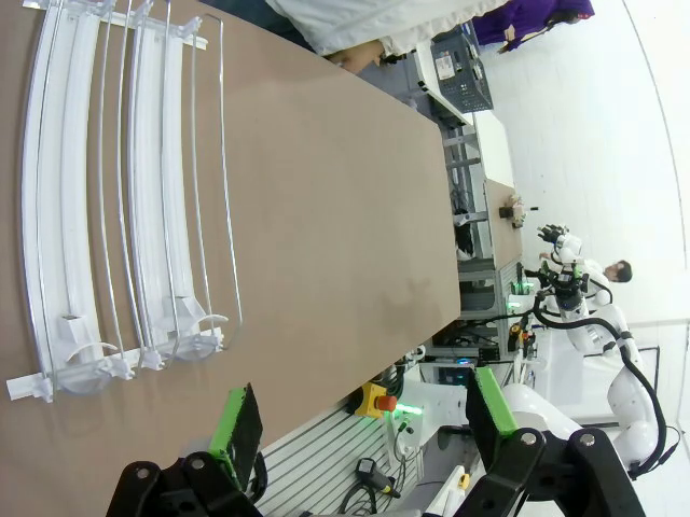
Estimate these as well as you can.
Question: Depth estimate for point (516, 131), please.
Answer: 379.2cm

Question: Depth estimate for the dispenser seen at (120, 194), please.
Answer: 32.4cm

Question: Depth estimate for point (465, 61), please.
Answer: 122.6cm

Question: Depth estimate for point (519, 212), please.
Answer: 275.0cm

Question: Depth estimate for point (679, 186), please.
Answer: 293.2cm

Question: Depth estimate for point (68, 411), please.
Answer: 26.9cm

